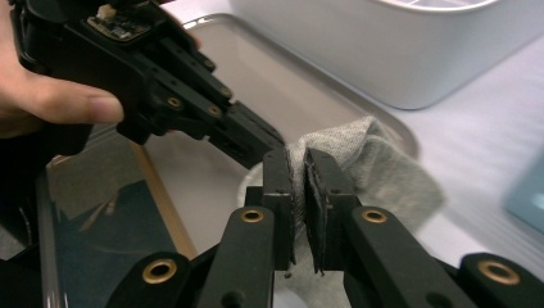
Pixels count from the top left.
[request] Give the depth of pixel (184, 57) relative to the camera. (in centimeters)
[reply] 15.6 cm
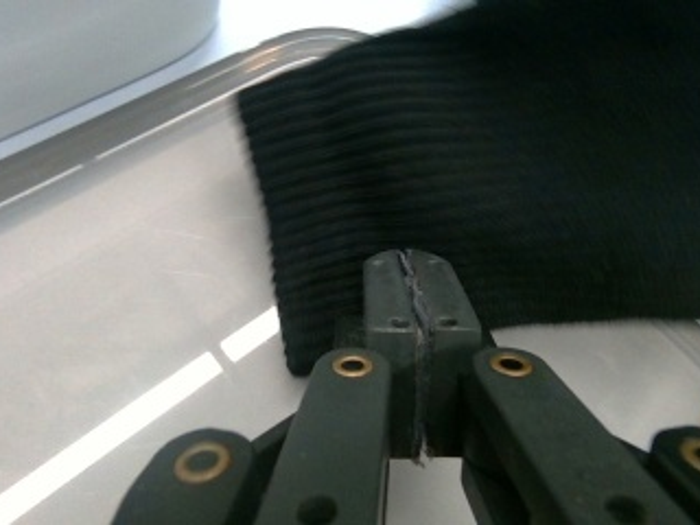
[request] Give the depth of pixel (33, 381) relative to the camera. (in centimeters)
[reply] 10.4 cm
